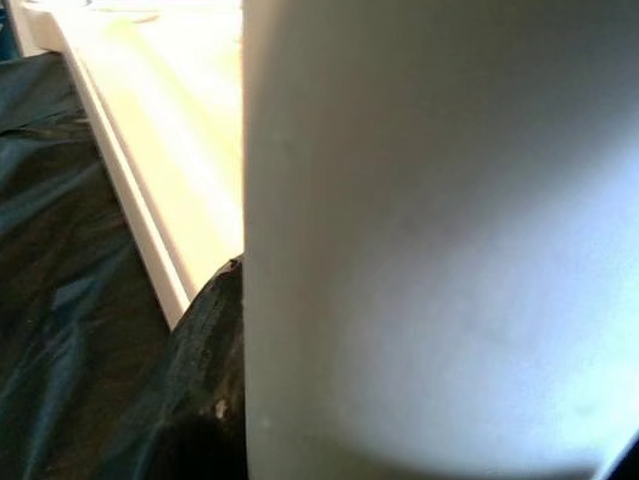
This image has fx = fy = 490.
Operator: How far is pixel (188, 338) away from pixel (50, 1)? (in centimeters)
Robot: 40.5 centimeters
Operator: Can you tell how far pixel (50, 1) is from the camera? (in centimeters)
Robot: 36.8 centimeters
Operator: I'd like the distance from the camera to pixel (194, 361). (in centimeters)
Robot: 6.3 centimeters
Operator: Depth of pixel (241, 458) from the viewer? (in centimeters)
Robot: 6.4 centimeters
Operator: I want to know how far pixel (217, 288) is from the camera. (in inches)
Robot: 2.9 inches
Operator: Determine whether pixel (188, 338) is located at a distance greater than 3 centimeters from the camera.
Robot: yes
